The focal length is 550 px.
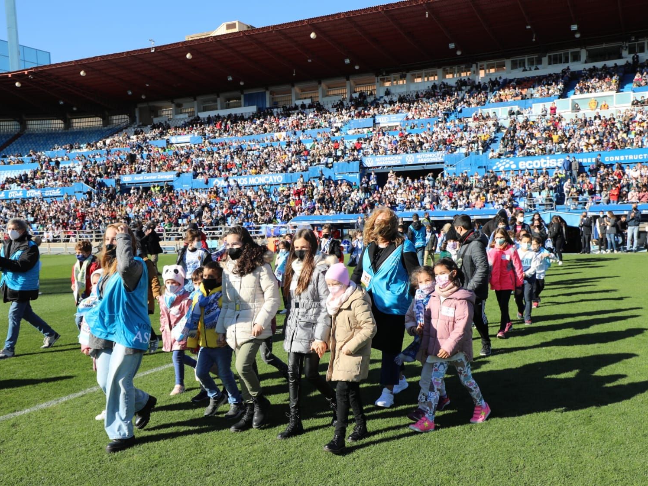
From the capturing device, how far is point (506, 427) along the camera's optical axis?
4.38 meters

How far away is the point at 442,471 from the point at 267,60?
45291 millimetres

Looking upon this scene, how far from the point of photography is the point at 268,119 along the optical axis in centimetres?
4728

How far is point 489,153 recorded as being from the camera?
1202 inches

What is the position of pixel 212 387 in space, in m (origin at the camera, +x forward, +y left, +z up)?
(4.99, 1.01, -1.31)

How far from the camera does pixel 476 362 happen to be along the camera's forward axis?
6.37 metres

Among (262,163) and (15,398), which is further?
(262,163)

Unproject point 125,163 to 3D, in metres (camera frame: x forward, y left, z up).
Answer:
(44.86, 16.15, 6.43)

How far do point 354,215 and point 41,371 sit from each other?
2116 cm

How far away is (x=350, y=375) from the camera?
408 cm

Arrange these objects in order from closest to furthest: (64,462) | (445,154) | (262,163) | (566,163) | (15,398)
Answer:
1. (64,462)
2. (15,398)
3. (566,163)
4. (445,154)
5. (262,163)

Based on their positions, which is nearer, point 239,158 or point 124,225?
point 124,225

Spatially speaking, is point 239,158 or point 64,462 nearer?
point 64,462

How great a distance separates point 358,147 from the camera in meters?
36.7

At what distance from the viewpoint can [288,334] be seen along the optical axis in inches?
174

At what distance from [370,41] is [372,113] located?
17.1 feet

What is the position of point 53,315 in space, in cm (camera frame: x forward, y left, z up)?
(1066, 521, -141)

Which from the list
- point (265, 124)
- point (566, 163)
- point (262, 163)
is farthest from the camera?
point (265, 124)

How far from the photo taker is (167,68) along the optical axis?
1835 inches

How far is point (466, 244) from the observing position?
6.81 meters

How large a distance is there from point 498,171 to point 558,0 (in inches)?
509

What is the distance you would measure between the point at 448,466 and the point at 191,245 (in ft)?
17.1

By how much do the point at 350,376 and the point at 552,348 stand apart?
3951mm
